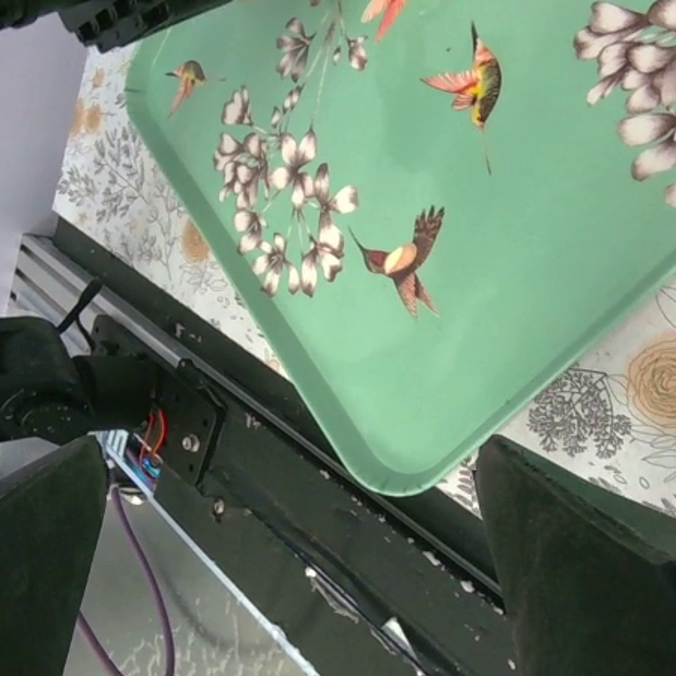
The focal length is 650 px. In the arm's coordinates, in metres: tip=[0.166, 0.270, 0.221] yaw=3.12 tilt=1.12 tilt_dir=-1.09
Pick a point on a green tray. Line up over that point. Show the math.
Green tray: pixel (364, 146)
Where the gripper would land: (617, 417)
Error right in the picture ≈ -0.142 m
Error up in the picture ≈ 0.163 m
Picture right, in the arm's axes = (cos(yaw), sin(yaw)) = (cos(3.12), sin(3.12)) = (-1.000, 0.022)
Picture up, in the arm's axes = (-sin(yaw), cos(yaw)) = (-0.022, -1.000)
Move = error right × picture right + error up × picture up = -0.142 × (-1.000, 0.022) + 0.163 × (-0.022, -1.000) = (0.138, -0.166) m
Goal = tip + move = (0.166, 0.270) + (0.138, -0.166) = (0.304, 0.104) m
Length of the move = √(0.138² + (-0.166)²) = 0.216 m
Lined up before the move (within 0.02 m)? 0.216 ≥ 0.02, so no
